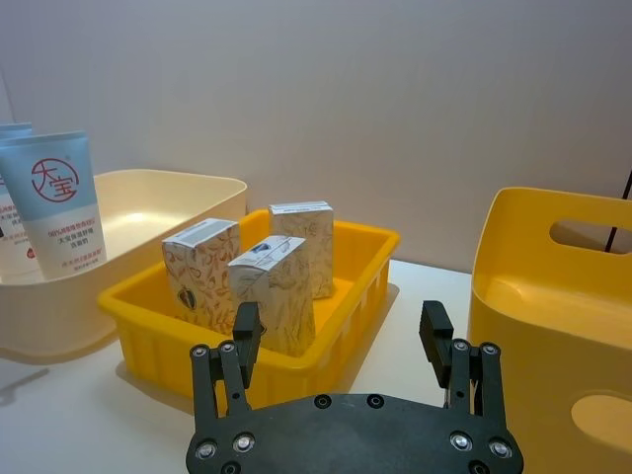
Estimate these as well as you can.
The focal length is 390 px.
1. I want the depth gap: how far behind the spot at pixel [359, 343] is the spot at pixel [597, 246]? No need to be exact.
approx. 0.06 m
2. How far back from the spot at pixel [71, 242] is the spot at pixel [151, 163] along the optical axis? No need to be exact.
approx. 0.30 m
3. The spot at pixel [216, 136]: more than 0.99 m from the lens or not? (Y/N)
N
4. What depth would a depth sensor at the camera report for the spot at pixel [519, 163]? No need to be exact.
approx. 0.43 m
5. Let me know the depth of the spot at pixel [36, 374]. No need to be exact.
approx. 0.31 m
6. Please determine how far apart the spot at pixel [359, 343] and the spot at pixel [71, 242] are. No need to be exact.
approx. 0.28 m
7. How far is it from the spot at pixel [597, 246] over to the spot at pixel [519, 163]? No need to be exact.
approx. 0.13 m
